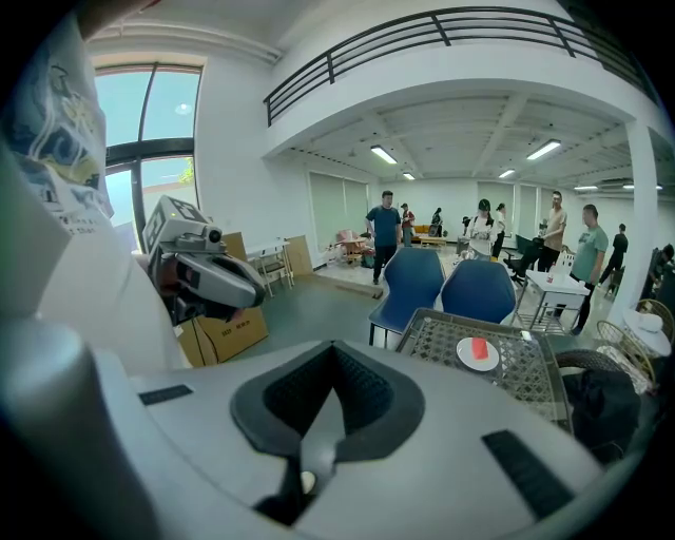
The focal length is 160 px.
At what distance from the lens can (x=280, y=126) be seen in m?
2.06

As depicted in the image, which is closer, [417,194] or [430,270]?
[430,270]

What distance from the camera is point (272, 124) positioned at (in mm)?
2159

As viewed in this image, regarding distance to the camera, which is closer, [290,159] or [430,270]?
[430,270]

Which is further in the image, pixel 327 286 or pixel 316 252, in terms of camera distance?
pixel 316 252

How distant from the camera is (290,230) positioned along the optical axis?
3.49 meters

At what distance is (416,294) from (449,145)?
3938 millimetres

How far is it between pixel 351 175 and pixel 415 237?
3.01 meters

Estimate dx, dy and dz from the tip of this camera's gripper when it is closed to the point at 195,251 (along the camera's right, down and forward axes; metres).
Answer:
(-0.150, -0.071, 0.035)

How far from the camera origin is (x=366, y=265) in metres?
4.11

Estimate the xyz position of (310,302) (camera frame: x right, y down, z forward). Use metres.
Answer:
(-0.401, 0.510, 2.306)

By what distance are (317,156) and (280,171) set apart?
1.36 meters

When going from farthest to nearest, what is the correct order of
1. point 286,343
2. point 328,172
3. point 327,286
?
point 328,172 > point 327,286 > point 286,343

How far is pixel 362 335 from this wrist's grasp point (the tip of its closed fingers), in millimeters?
1580

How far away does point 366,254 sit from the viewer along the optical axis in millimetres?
4210

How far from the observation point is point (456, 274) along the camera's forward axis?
2.698 feet

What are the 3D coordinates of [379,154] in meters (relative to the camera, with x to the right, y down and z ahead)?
(0.868, -2.375, 2.866)

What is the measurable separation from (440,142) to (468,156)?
49.95 inches

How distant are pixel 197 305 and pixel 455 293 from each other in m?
1.09

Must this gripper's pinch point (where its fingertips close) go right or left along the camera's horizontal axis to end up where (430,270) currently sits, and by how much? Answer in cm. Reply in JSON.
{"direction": "right", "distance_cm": 66.4}

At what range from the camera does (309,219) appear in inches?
153.88

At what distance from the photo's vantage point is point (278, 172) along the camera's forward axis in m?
2.99

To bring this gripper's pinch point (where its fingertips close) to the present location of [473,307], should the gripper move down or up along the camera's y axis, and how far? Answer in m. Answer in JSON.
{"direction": "down", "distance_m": 0.177}

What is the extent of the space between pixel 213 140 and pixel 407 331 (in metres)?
3.58

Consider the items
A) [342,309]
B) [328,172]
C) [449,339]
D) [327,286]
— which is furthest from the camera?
[328,172]

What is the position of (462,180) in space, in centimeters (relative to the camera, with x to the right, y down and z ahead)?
(444.2, -309.8, 438.4)

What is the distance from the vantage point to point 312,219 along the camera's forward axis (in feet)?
13.02
